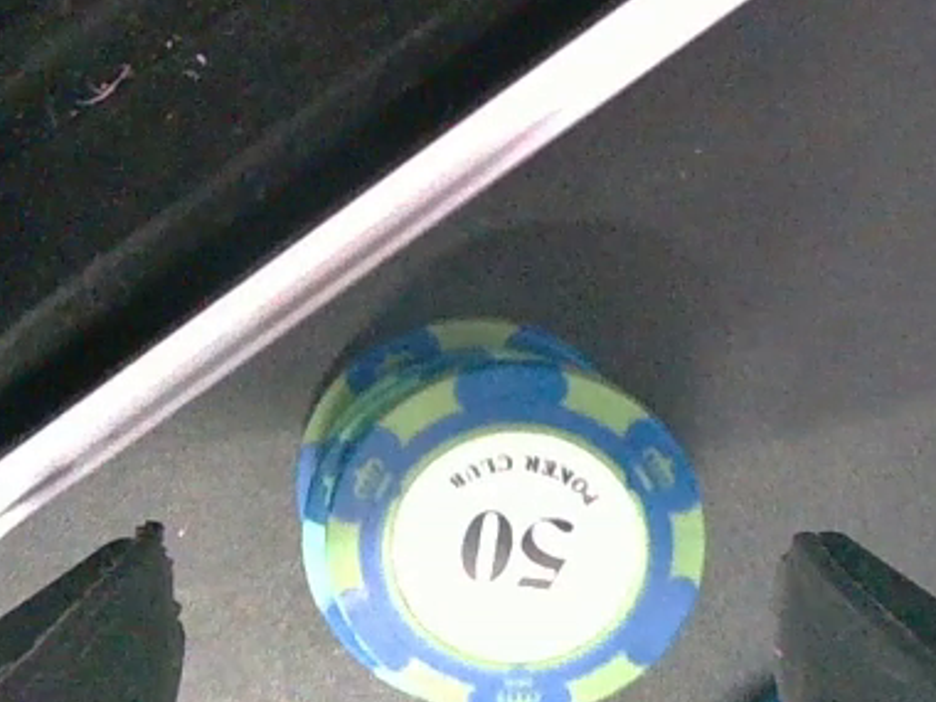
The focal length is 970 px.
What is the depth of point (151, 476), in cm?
11.2
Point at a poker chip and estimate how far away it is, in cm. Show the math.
Pixel: (503, 518)
Edge pixels: (301, 519), (700, 519)
Apparent size = 700 - 301 = 399 px
True size: about 4.2 cm
Distance from the camera = focal length * true size / apparent size = 970 * 4.2 / 399 = 10.2 cm
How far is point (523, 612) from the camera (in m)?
0.10
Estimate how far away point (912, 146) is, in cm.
10.5
